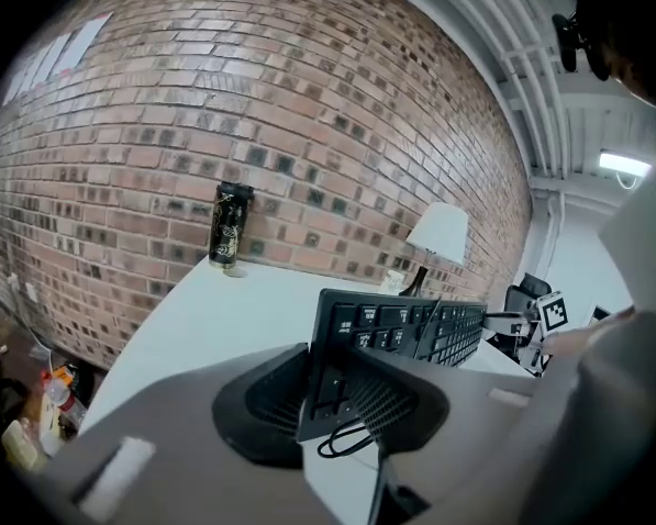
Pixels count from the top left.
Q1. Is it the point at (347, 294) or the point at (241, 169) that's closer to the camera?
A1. point at (347, 294)

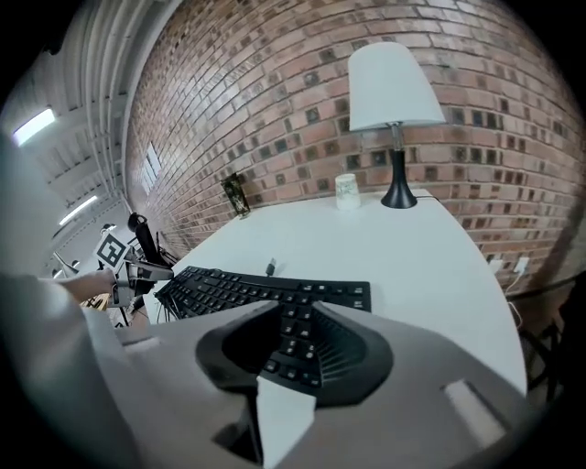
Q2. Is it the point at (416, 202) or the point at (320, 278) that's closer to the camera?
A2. point at (320, 278)

